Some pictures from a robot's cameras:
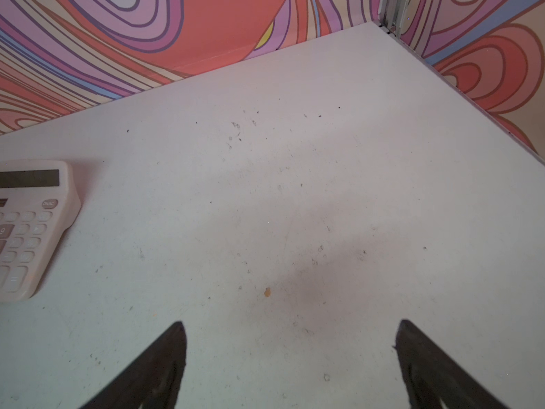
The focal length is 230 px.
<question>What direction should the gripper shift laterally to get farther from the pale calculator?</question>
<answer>right</answer>
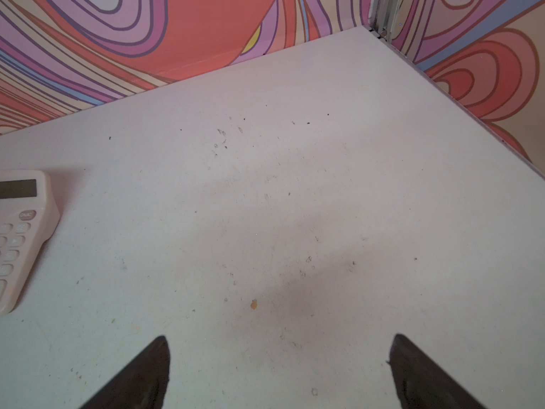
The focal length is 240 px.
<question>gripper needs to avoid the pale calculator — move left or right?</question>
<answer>right</answer>
